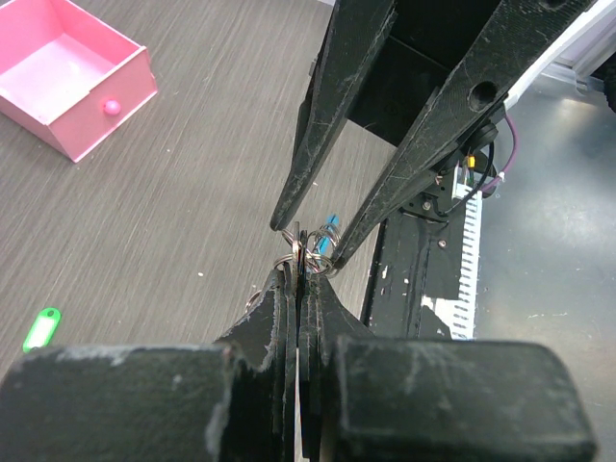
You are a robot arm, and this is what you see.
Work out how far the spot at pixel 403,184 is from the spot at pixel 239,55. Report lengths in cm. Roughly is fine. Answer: 51cm.
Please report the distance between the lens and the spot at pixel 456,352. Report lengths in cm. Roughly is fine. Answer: 3cm.
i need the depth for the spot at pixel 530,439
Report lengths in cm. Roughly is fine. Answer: 3cm.
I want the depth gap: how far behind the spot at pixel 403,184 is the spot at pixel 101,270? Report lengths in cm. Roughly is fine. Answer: 27cm.
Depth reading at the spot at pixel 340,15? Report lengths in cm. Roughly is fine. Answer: 13cm.
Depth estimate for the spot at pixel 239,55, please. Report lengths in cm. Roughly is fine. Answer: 56cm.
